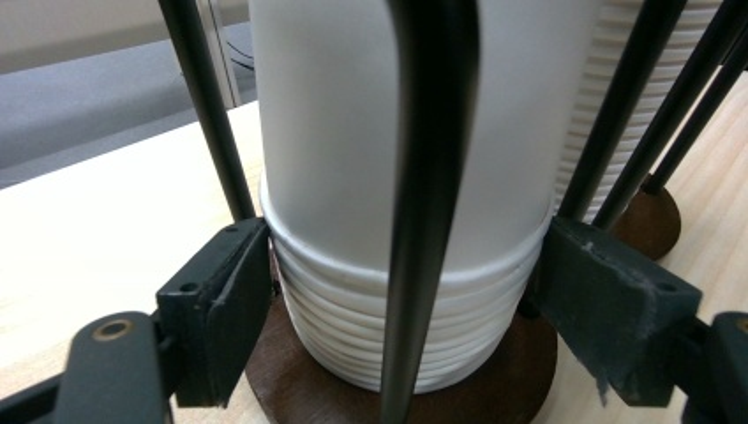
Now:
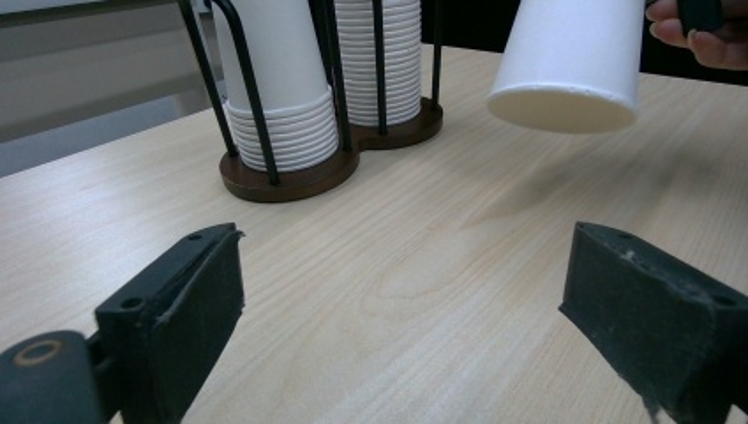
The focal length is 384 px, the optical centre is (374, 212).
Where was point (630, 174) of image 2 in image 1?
out of view
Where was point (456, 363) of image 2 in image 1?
out of view
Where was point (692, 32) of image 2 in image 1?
out of view
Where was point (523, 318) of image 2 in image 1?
out of view
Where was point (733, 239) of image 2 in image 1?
out of view
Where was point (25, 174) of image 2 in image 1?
out of view
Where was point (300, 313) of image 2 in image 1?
out of view
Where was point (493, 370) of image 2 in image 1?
out of view
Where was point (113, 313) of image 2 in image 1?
on the gripper
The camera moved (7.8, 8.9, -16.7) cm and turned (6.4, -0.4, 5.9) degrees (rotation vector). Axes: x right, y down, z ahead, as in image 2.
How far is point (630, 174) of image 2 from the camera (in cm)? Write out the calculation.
In image 1: out of view, so can't triangulate
Depth: about 26.4 cm
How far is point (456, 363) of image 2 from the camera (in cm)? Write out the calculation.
In image 1: out of view, so can't triangulate
Depth: about 15.5 cm
